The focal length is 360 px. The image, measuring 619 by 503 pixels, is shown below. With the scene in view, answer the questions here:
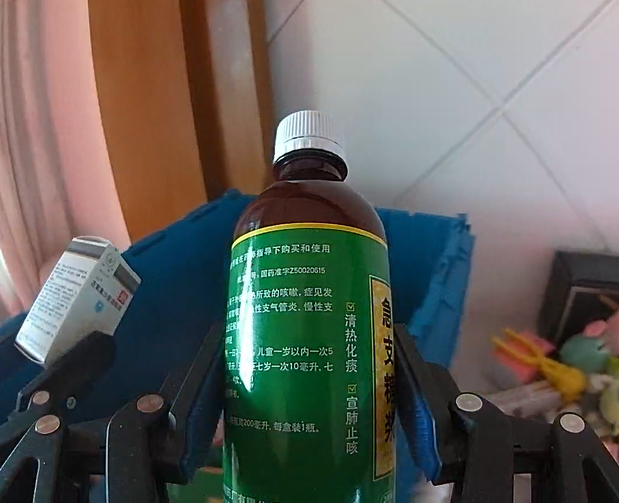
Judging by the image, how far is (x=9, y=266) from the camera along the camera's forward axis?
89.7 centimetres

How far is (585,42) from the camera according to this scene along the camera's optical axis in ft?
1.350

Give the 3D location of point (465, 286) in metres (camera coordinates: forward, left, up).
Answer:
(0.365, -0.167, -0.038)

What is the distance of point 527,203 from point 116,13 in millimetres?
914

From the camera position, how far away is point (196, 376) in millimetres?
89

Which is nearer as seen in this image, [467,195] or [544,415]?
[544,415]

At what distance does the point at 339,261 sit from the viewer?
9.9 cm

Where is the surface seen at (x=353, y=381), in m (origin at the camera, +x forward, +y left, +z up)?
(0.089, -0.011, -0.033)

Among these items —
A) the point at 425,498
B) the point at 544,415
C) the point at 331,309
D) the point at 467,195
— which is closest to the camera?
the point at 331,309

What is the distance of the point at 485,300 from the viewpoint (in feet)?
2.350

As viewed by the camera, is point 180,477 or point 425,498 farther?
point 425,498

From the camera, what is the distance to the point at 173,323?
1.674 ft

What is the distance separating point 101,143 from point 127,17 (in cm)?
53.3

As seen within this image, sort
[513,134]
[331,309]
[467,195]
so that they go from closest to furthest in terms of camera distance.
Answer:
[331,309] → [513,134] → [467,195]

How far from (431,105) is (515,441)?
2.057ft

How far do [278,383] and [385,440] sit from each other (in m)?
0.035

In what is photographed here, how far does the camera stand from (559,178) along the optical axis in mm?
546

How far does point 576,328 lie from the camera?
1.711 feet

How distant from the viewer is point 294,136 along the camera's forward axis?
13.0 centimetres

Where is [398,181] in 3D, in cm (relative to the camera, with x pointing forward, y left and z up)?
(68.2, -17.1, 13.4)

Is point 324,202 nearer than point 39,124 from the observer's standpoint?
Yes

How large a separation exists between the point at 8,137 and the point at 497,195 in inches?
56.08

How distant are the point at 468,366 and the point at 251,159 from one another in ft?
1.847
